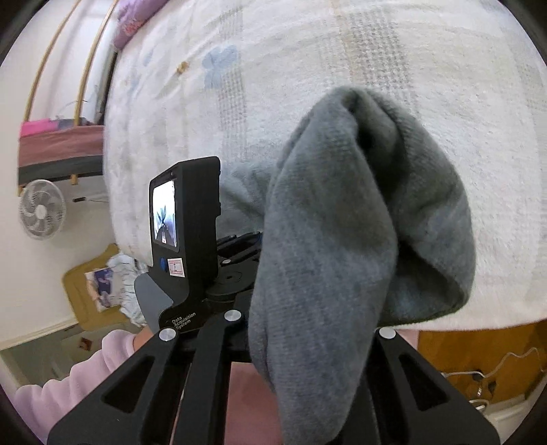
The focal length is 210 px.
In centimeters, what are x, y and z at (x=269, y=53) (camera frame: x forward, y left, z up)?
(23.2, 0.6, 26.6)

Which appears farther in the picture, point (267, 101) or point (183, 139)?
point (183, 139)

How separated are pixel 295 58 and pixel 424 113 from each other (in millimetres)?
181

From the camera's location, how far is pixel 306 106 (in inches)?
8.88

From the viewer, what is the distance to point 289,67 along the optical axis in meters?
0.22

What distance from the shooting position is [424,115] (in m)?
0.16

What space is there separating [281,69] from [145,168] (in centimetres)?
40.9

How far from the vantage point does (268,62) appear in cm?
23.6

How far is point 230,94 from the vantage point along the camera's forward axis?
0.914 ft

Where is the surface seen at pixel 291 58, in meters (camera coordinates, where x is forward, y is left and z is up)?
(0.218, -0.025, 0.239)

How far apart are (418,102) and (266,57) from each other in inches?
8.68

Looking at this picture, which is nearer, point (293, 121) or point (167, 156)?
point (293, 121)

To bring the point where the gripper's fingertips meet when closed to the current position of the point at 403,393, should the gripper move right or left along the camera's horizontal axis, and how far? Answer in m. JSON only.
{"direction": "right", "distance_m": 0.040}

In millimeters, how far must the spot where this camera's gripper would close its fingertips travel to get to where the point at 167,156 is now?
396

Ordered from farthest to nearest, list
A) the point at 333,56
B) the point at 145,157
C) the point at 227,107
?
the point at 145,157
the point at 227,107
the point at 333,56

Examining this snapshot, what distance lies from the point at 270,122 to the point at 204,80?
0.19 meters

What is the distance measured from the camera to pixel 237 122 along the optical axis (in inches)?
11.07

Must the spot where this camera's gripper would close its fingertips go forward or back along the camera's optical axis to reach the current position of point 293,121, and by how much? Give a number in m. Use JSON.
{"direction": "forward", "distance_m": 0.108}

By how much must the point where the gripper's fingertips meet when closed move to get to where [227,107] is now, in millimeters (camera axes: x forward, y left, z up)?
(157, 73, 232)

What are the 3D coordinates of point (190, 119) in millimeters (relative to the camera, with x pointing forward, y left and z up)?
(335, 156, 211)

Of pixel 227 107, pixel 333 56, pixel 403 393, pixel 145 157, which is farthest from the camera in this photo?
pixel 145 157

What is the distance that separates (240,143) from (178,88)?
244mm

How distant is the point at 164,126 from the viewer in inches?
15.00

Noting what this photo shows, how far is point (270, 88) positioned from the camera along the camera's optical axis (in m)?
0.24

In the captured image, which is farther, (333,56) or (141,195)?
(141,195)

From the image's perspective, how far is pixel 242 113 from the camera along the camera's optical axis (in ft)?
0.90

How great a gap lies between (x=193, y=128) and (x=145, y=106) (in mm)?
267
